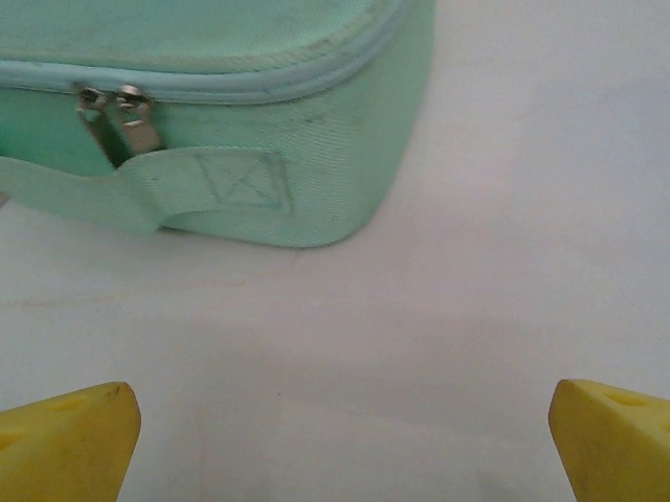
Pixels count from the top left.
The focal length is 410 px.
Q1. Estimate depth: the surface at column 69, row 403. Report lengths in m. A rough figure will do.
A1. Maybe 0.08 m.

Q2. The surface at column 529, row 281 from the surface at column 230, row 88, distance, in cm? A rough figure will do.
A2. Close to 14 cm.

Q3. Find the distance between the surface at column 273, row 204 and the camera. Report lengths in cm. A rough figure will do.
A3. It's about 16 cm away.

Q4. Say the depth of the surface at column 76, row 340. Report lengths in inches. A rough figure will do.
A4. Maybe 7 in.

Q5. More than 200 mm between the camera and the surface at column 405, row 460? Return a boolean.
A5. False

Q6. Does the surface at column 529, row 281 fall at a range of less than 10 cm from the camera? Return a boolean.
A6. False

